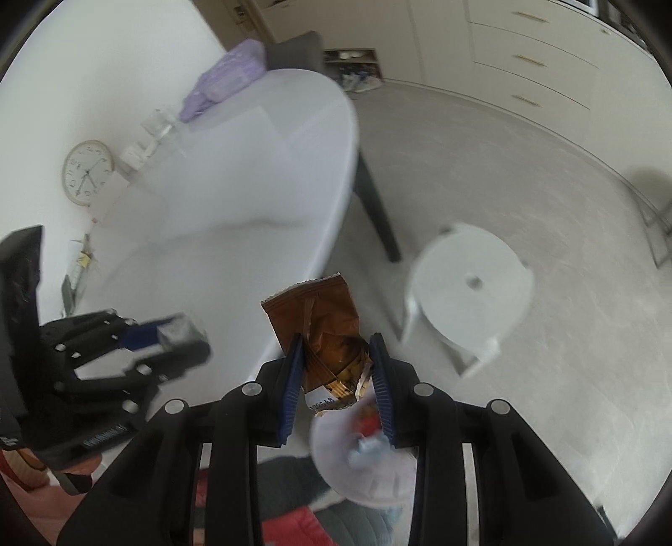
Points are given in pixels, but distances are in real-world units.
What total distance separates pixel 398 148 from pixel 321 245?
51.11 inches

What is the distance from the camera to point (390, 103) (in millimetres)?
1519

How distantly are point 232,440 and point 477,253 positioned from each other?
0.604 m

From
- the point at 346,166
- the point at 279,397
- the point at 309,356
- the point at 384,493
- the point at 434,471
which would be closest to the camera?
the point at 434,471

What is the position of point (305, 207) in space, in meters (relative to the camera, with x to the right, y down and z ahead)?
(-0.036, -0.085, 0.308)

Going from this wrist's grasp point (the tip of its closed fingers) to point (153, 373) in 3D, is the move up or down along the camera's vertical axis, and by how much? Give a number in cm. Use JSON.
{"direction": "down", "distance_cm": 2.1}

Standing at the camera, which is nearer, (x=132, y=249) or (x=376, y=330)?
(x=132, y=249)

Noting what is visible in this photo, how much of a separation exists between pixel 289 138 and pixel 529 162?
1357mm

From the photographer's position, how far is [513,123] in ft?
3.742

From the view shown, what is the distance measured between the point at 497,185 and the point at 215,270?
49.93 inches

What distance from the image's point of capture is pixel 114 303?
1.310ft

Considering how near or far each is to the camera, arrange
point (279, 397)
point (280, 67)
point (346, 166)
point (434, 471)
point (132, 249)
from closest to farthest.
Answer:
point (434, 471)
point (279, 397)
point (346, 166)
point (132, 249)
point (280, 67)

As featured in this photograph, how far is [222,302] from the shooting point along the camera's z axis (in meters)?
0.293

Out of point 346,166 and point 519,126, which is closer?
point 346,166

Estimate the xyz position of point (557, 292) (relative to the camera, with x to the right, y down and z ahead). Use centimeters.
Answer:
(91.2, 6.2, 76.9)

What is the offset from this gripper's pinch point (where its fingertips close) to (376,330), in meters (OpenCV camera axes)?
(0.158, 0.168, 0.844)

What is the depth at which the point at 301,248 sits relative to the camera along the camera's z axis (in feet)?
0.935

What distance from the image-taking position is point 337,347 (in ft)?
0.383

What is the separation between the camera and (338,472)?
0.390 metres

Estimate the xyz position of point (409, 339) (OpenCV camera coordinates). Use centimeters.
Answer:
(27.6, 23.3, 91.8)

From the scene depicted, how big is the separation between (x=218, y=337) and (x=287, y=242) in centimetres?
13.9

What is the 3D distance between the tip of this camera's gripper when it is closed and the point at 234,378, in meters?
0.177

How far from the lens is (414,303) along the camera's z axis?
21.50 inches

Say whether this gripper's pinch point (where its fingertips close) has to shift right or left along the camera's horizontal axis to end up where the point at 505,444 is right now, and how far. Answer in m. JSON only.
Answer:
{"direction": "right", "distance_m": 0.045}

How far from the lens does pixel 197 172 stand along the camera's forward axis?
18.00 inches

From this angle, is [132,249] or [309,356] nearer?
[309,356]

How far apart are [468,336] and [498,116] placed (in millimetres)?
1577
